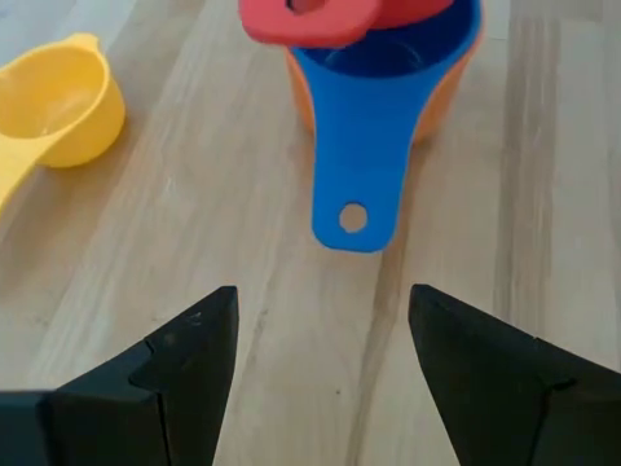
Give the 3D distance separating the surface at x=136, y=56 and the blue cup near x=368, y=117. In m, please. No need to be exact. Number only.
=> 0.18
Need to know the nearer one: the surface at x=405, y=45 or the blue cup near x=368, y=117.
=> blue cup near x=368, y=117
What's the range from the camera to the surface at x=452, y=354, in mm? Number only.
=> 85
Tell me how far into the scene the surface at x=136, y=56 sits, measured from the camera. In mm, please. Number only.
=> 254
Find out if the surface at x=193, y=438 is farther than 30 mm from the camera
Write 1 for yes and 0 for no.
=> 1
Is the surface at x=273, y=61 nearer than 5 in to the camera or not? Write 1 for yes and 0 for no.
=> 0
